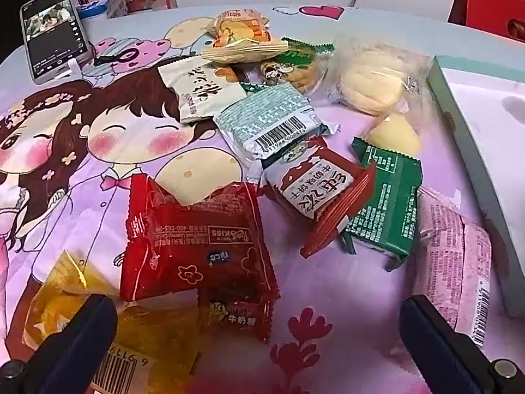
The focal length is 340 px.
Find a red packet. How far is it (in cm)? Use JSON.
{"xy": [207, 246], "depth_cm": 16.1}
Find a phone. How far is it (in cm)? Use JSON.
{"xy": [53, 31], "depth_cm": 32.0}
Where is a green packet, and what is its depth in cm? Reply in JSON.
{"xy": [386, 224], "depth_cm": 17.8}
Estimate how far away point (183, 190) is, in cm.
21.8
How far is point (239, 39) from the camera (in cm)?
24.8
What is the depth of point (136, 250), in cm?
15.9
